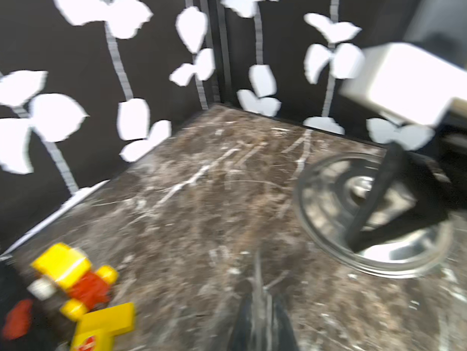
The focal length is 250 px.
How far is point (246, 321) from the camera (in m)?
0.075
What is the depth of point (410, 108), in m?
0.083
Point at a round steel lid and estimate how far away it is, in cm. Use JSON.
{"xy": [333, 187], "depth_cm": 47.7}
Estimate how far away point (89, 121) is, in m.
0.489
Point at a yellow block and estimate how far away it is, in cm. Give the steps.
Position in the image: (64, 264)
Opposite edges: (48, 249), (77, 280)
Size in pixels = √((77 − 48)² + (280 − 249)²) = 42 px
Real size ≈ 5.4 cm
Depth = focal length × real size / size in pixels = 250 × 5.4 / 42 = 32.1 cm
